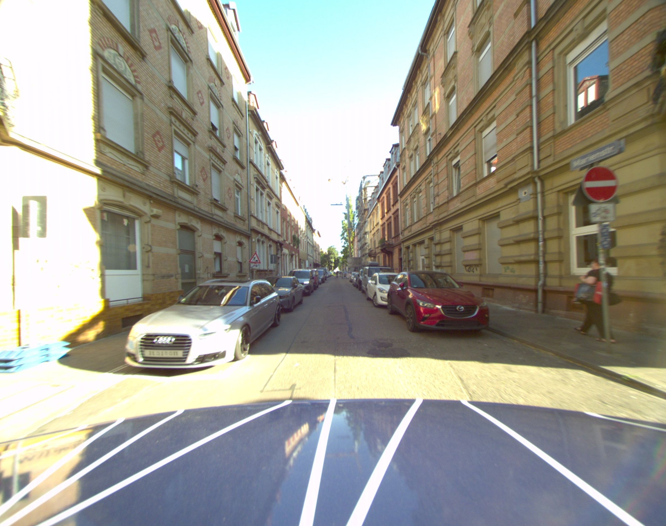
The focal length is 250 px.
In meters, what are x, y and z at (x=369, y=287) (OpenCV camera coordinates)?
(1.79, 1.24, 12.49)

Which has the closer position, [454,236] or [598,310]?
[598,310]

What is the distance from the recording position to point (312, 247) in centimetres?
6041

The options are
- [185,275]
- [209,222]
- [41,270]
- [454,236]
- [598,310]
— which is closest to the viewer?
[598,310]

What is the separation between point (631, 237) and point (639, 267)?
65 centimetres

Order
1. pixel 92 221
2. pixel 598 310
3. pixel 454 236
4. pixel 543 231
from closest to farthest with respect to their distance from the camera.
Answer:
pixel 598 310, pixel 92 221, pixel 543 231, pixel 454 236

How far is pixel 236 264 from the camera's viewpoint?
14.6m

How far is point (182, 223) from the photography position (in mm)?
9643

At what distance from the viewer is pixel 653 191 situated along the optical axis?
16.1 feet

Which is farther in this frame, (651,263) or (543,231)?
(543,231)

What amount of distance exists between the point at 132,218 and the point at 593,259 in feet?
43.3

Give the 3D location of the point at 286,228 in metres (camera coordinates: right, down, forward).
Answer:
(-5.40, -3.90, 29.67)

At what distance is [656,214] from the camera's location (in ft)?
16.1

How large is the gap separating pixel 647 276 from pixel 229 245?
1476 centimetres

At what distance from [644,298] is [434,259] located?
12127 mm

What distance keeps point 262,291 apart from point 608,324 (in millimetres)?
7312

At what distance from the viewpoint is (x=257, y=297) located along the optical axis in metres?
6.46

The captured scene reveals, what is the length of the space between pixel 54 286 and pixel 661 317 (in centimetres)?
1194

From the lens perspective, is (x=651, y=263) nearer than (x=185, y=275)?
Yes

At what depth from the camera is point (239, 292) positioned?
19.3ft

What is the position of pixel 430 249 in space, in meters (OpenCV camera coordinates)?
(6.58, -0.89, 17.21)

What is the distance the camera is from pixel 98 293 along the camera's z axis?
19.9ft

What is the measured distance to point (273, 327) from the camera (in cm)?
721
